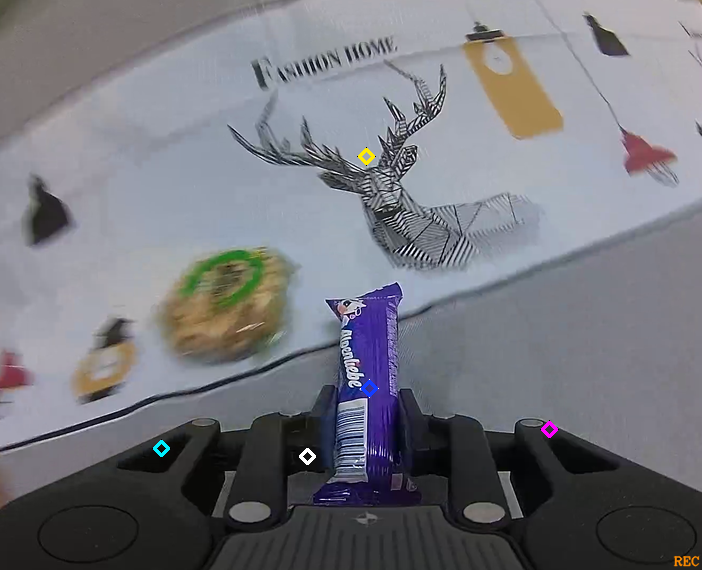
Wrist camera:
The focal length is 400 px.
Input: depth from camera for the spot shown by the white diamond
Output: 9.0 cm
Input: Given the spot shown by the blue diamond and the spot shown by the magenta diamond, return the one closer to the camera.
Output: the spot shown by the magenta diamond
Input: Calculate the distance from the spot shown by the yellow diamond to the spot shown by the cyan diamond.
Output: 26.4 cm
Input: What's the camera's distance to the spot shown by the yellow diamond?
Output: 29.7 cm
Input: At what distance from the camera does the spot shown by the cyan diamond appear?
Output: 7.6 cm
